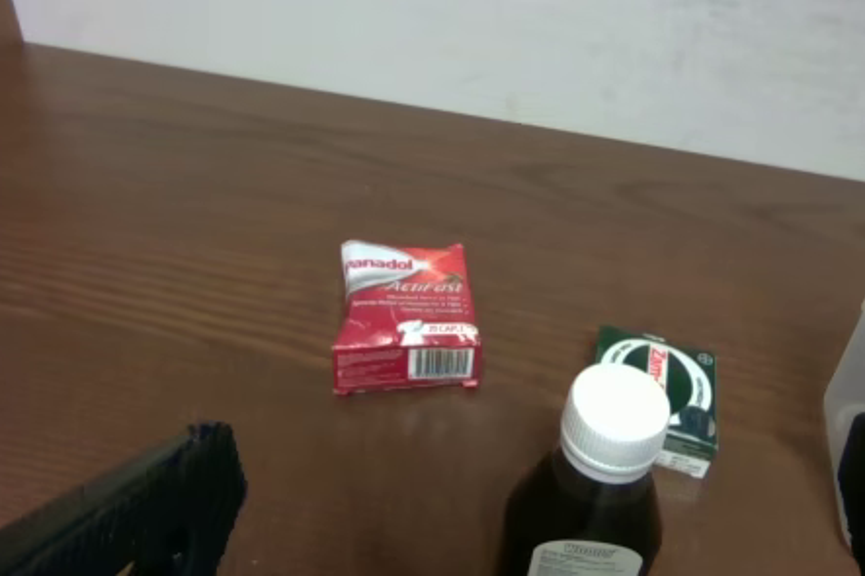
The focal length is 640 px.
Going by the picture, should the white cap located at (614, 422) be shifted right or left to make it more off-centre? right
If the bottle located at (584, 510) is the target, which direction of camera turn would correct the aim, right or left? right
